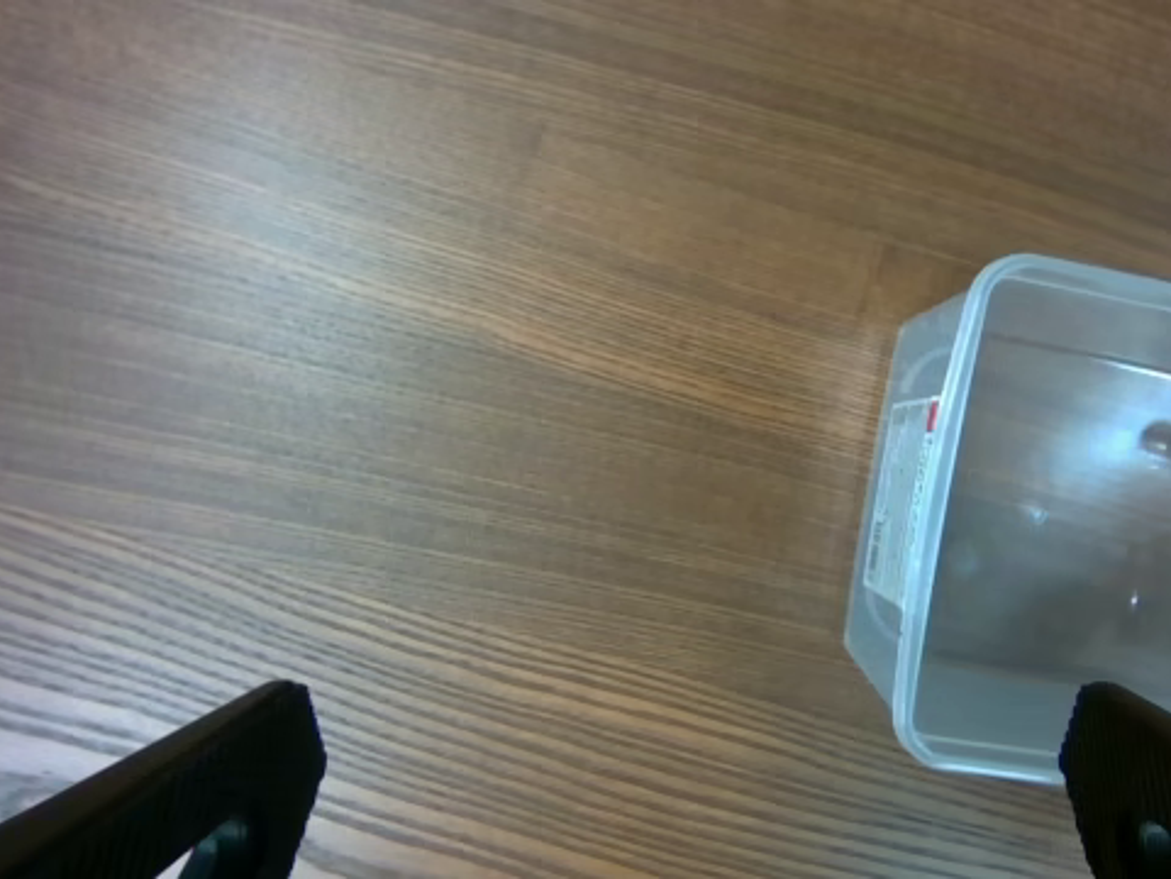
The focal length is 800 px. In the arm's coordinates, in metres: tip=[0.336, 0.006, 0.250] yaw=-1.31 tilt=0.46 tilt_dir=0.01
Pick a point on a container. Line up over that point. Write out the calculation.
Container: pixel (1069, 565)
Going straight down, the gripper lands at: (626, 511)
Error right in the image ≈ 0.216 m
Error up in the image ≈ -0.027 m
Image right, in the arm's axes = (cos(yaw), sin(yaw)) = (cos(-1.31), sin(-1.31)) = (0.258, -0.966)
Image up, in the arm's axes = (-sin(yaw), cos(yaw)) = (0.966, 0.258)
Move = error right · image right + error up · image up = 0.216 · (0.258, -0.966) + (-0.027) · (0.966, 0.258) = (0.030, -0.216) m
New position = tip + move = (0.336, 0.006) + (0.030, -0.216) = (0.366, -0.210) m
Length of the move = √(0.030² + (-0.216)²) = 0.218 m
Lined up already (within 0.02 m)? 0.218 ≥ 0.02, so no
